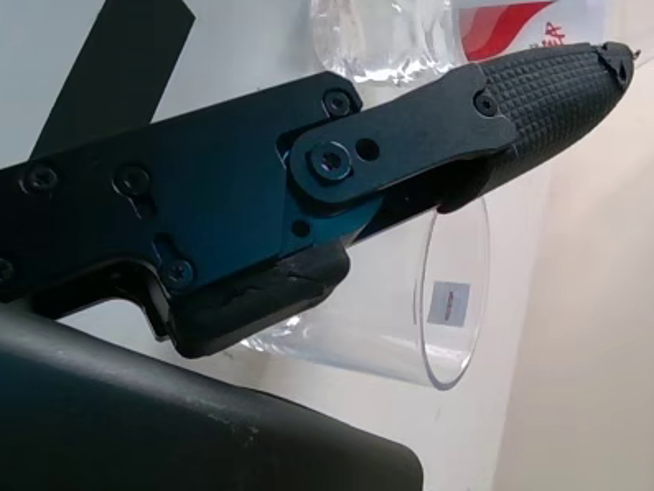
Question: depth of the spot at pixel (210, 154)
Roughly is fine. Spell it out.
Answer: eight centimetres

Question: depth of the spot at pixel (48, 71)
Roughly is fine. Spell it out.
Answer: seventeen centimetres

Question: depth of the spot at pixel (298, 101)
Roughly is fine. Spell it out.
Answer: eight centimetres

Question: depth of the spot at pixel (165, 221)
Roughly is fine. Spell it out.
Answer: eight centimetres

